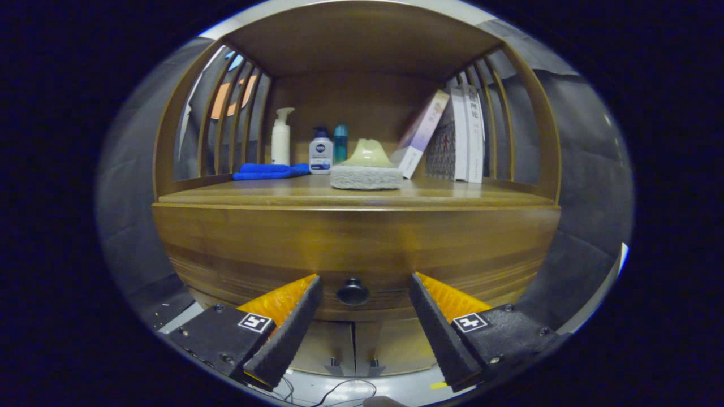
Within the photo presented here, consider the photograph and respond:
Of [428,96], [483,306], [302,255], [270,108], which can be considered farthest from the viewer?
[428,96]

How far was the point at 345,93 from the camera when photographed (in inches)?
19.05

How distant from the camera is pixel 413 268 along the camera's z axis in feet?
0.462

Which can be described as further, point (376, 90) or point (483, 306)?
point (376, 90)

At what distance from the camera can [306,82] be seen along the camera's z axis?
42.7 cm

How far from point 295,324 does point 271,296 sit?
0.029m

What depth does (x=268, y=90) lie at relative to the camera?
37.2 centimetres

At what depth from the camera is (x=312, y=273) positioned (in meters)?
0.137

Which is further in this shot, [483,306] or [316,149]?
[316,149]

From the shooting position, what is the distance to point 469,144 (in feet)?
1.118

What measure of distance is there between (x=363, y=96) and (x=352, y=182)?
1.660 feet

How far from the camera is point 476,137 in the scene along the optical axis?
1.086 ft

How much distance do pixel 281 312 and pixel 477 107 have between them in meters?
0.515

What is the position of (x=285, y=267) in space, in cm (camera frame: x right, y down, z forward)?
(-6.9, 5.9, 13.4)

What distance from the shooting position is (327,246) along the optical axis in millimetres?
131

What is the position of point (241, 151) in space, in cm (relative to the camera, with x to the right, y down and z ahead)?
(-29.8, -14.8, 33.7)

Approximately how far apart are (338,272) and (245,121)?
431 mm

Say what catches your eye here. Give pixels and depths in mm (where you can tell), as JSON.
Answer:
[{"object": "blue cloth", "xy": [271, 170]}, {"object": "white pump bottle", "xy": [281, 137], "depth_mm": 437}, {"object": "dark round knob", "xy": [354, 291]}, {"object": "pale sponge-like block", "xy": [366, 169]}, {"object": "small white bottle", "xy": [320, 151], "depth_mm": 496}, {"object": "countertop", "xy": [350, 195]}]
